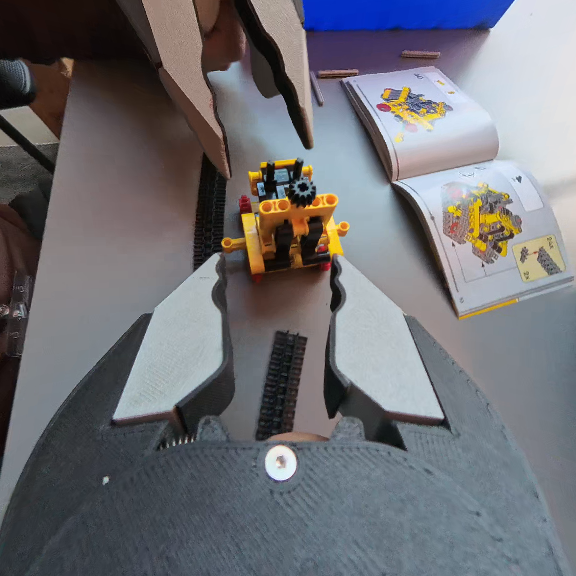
(1) distance camera the spot at (235, 130)
Answer in millimetres. Digits only.
Solution: 224
(2) Which one's nearer, the spot at (19, 301) or the spot at (287, 9)?
Solution: spot at (287, 9)
(3) From the camera's point of view, which is nearer: the spot at (514, 324) or the spot at (251, 3)?
Solution: spot at (251, 3)
(4) Camera distance of the spot at (204, 158)? Answer in millimetres. Digits only.
Solution: 212
(5) please estimate depth for the spot at (267, 328)
Answer in millimetres. Digits only.
Solution: 178
(6) Please compute the straight-line distance between the spot at (287, 9) and the spot at (514, 324). Answer in millimetres. Digits only.
Solution: 250
(7) dist the spot at (204, 158) to the spot at (251, 3)? Answer in millimetres. Digits only.
Solution: 100
